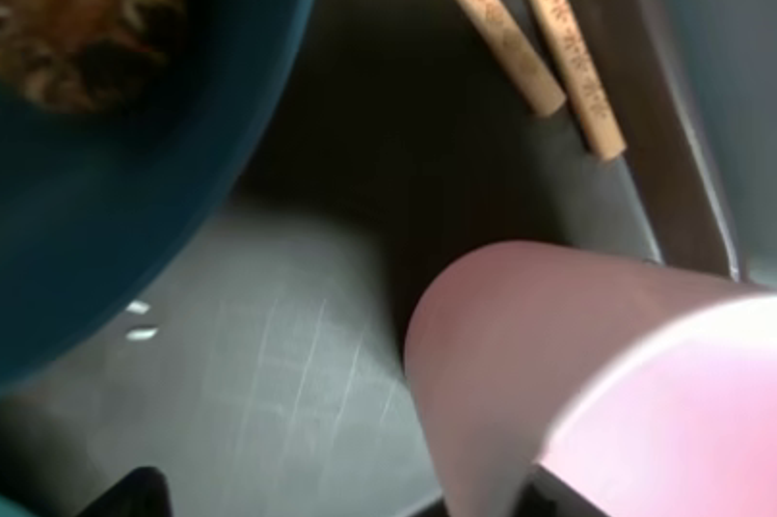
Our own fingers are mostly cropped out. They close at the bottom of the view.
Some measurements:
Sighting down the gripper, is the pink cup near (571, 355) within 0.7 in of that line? Nope
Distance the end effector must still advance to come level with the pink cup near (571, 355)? ~0.5 cm
